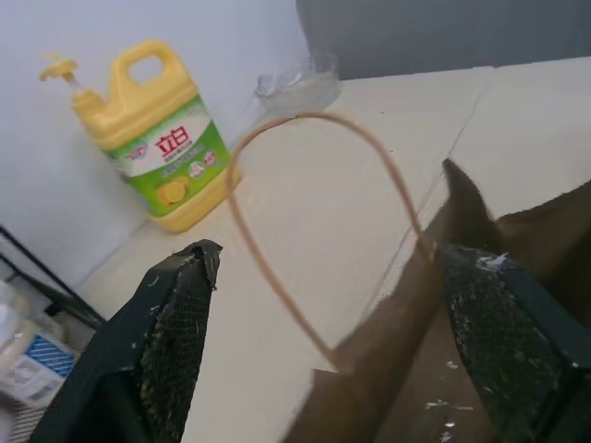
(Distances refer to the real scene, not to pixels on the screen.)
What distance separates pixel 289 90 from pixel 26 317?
50.7 cm

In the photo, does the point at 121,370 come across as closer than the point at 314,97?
Yes

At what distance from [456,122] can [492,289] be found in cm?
45.8

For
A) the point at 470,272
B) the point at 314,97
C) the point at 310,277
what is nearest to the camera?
the point at 470,272

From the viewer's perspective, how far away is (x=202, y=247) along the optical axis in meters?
0.10

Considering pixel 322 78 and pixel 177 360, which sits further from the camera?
pixel 322 78

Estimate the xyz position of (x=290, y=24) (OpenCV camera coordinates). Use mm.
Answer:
(-8, -402, 730)

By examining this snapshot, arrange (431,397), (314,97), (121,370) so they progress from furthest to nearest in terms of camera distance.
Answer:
1. (314,97)
2. (431,397)
3. (121,370)

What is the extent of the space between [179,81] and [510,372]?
473 mm

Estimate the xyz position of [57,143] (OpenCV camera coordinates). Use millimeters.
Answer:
(-298, -101, 455)

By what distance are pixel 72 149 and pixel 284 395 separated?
40.9cm

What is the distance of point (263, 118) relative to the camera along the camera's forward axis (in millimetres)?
714

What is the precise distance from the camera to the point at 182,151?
46.8 centimetres

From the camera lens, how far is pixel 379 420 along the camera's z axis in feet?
0.80

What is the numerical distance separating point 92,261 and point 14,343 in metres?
0.21

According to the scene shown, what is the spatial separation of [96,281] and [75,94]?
242 mm

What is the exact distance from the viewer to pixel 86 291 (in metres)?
0.48

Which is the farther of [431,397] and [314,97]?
[314,97]

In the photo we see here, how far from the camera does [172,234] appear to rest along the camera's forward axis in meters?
0.52

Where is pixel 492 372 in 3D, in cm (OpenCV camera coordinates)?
(4.1, 3.1, 7.5)

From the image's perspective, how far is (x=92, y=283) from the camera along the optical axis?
48.9 centimetres

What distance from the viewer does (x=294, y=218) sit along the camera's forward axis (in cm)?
44.8

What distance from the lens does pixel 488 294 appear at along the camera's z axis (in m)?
0.08
